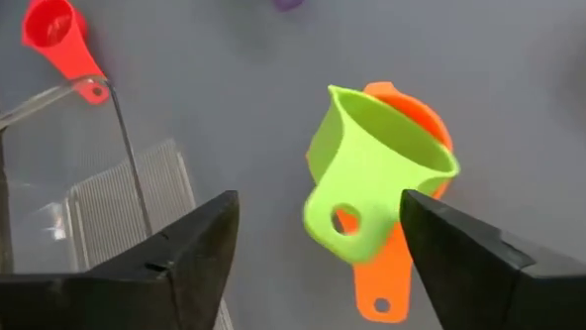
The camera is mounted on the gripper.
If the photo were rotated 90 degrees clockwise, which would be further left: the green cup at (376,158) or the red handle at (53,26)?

The green cup.

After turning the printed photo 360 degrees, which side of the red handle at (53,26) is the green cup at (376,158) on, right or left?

Right.

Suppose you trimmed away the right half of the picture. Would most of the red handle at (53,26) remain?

Yes.

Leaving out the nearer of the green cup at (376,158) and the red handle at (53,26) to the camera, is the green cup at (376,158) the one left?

No.

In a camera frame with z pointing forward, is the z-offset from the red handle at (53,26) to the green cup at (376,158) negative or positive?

Negative.

